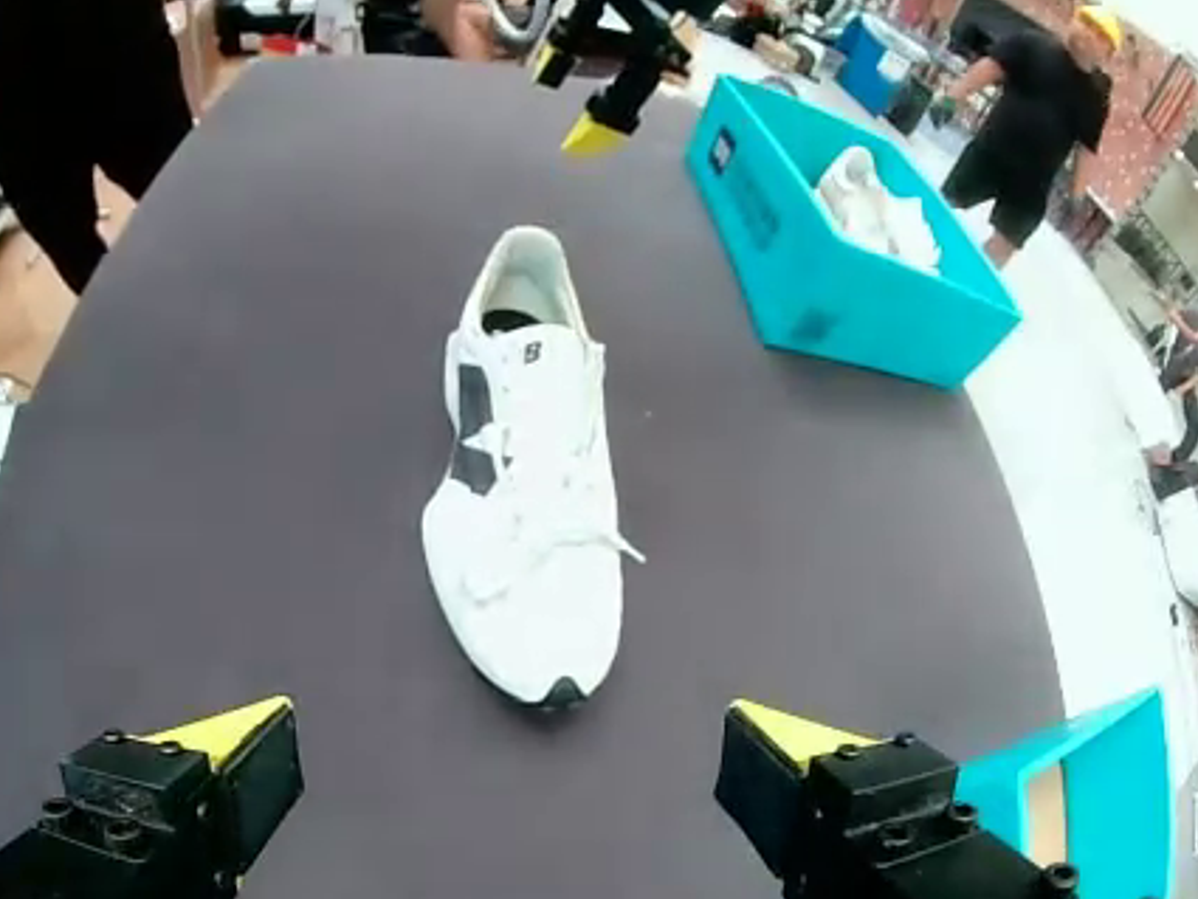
If the photo is rotated 180 degrees, on which side of the sneaker @ column 522, row 548 does the shoebox @ column 824, row 297 appear, left or right?
(1) left (2) right
(1) left
When the wrist drifts left in the image from above the sneaker @ column 522, row 548, is it going away from or toward the shoebox @ column 824, row 297?
(1) away from (2) toward
(1) away from
If a flash went off at the camera, which object would its light reach last, the sneaker @ column 522, row 548 or the shoebox @ column 824, row 297?
(1) the shoebox (2) the sneaker
(1) the shoebox
If each object's y is its pixel distance from the top edge of the image, which is nearer zero, the shoebox @ column 824, row 297 or the sneaker @ column 522, row 548?
(1) the shoebox (2) the sneaker
(1) the shoebox
